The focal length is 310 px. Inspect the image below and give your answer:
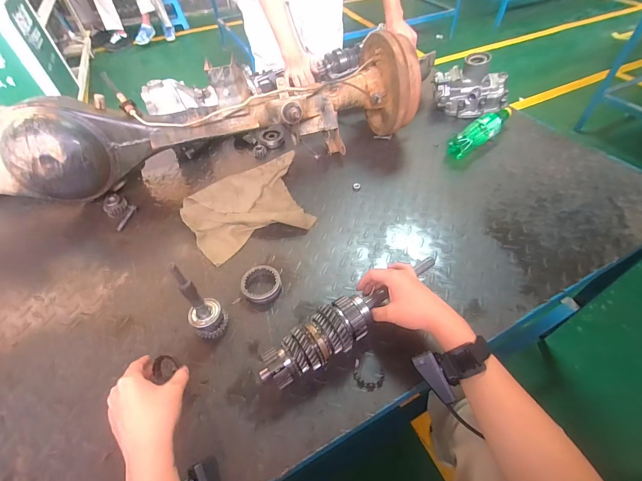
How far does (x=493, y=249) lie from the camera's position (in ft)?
2.027

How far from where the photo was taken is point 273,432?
1.399 feet

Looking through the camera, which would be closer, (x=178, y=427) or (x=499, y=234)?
(x=178, y=427)

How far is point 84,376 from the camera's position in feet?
1.610

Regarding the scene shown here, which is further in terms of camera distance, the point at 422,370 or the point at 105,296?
the point at 105,296

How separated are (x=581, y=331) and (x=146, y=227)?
4.957 ft

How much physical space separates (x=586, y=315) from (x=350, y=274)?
1.239 metres

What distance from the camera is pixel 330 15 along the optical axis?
4.019 feet

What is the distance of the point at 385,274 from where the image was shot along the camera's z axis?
46.7cm

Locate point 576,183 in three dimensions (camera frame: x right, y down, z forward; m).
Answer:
(0.576, -0.129, 0.704)

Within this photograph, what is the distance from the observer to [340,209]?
70.8 centimetres

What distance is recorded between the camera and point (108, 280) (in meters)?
0.613

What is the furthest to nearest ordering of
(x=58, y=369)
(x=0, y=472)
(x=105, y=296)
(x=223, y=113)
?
(x=223, y=113) → (x=105, y=296) → (x=58, y=369) → (x=0, y=472)

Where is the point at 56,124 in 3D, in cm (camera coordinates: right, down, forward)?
(-51.6, -22.6, 60.8)

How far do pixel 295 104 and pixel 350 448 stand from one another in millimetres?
857

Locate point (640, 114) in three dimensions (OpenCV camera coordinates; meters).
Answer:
(1.894, -0.746, 1.850)

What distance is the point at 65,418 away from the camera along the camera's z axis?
1.478ft

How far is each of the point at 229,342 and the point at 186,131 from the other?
464 mm

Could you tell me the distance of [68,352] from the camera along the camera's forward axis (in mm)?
521

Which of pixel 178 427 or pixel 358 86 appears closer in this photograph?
pixel 178 427

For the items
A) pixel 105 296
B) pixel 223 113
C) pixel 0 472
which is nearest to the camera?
pixel 0 472

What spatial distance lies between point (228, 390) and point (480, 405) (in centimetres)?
34.7

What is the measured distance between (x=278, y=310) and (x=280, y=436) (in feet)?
0.622
